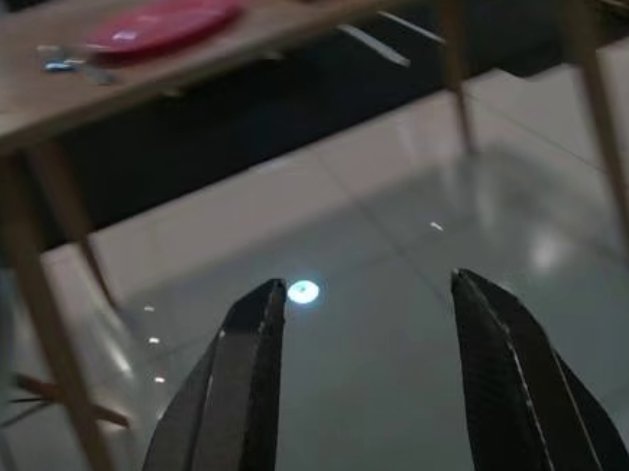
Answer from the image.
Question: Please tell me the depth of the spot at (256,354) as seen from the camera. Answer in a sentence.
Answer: The camera sees the spot at (256,354) at a depth of 8.7cm.

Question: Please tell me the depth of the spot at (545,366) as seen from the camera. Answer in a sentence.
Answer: The camera sees the spot at (545,366) at a depth of 7.8cm.

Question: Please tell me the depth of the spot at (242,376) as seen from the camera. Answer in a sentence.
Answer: The camera sees the spot at (242,376) at a depth of 8.2cm.

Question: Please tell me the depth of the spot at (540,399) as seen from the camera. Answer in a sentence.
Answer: The camera sees the spot at (540,399) at a depth of 7.7cm.

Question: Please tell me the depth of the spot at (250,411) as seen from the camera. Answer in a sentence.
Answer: The camera sees the spot at (250,411) at a depth of 7.8cm.

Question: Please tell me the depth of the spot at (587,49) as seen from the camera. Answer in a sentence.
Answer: The camera sees the spot at (587,49) at a depth of 90.6cm.

